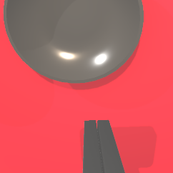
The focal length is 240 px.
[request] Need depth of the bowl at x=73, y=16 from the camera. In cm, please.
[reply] 20.4cm.
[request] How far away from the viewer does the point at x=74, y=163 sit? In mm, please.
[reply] I'd estimate 297mm.
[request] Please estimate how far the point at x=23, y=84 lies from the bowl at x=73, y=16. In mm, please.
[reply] About 93mm, straight-line.
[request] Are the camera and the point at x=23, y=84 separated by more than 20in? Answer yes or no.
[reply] no
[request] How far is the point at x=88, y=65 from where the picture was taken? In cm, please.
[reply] Close to 21.4cm.
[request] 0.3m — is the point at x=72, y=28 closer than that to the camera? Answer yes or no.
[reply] yes
